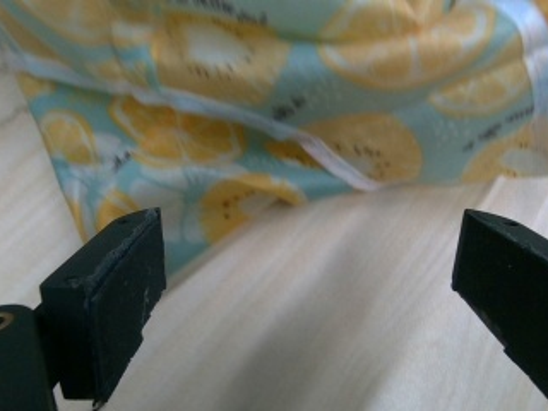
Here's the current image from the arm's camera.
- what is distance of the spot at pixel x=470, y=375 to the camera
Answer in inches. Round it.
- That's 5 inches.
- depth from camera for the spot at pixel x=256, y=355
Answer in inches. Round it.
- About 5 inches.
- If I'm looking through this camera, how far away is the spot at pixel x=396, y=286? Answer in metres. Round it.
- Close to 0.14 metres.
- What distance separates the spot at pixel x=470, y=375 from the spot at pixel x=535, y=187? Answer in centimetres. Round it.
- Roughly 9 centimetres.
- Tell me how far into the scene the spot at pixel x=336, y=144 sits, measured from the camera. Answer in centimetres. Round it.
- I'd estimate 13 centimetres.
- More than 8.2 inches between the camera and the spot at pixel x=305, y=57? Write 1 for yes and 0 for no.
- 0
